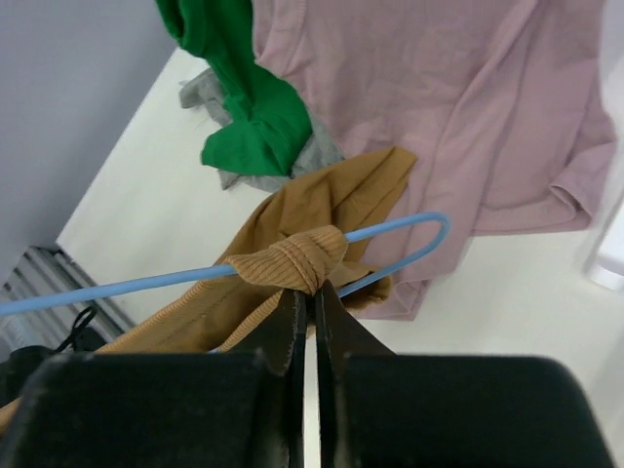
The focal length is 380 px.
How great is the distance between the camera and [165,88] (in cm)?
59.6

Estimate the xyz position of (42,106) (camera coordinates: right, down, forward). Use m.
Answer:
(-0.395, -0.190, 0.544)

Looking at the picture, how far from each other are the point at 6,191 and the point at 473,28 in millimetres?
650

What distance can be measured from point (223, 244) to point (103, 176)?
0.902ft

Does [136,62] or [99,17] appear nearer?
[99,17]

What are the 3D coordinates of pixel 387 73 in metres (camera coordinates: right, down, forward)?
(0.065, -0.150, 0.347)

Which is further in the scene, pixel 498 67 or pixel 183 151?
pixel 183 151

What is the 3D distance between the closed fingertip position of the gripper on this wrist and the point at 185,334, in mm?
58

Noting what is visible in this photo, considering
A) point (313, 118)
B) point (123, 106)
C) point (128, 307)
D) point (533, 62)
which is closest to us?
point (533, 62)

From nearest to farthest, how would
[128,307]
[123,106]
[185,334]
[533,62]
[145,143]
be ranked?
1. [185,334]
2. [533,62]
3. [128,307]
4. [145,143]
5. [123,106]

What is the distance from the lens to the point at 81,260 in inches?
22.50

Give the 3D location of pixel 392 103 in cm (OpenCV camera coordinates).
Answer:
(7.5, -13.2, 37.4)

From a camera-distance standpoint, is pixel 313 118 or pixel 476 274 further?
pixel 313 118

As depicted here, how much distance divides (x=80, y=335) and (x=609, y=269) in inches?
23.79

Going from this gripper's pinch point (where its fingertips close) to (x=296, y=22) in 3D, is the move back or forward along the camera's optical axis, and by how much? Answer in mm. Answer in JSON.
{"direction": "forward", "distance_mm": 147}

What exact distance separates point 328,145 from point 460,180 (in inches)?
5.60

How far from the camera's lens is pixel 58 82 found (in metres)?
0.55

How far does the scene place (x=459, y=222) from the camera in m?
0.36

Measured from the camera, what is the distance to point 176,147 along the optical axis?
551 mm

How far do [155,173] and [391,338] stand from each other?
408 millimetres

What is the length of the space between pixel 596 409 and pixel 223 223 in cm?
41.5

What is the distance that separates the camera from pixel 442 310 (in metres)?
0.36

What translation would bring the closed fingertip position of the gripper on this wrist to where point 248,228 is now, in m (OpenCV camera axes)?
(-0.069, -0.029, 0.250)

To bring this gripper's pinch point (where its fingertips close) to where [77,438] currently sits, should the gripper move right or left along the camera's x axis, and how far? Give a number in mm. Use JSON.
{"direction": "left", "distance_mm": 17}

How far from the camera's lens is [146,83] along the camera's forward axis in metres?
0.64

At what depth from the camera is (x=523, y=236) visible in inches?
13.73

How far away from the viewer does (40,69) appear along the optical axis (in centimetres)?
52.1
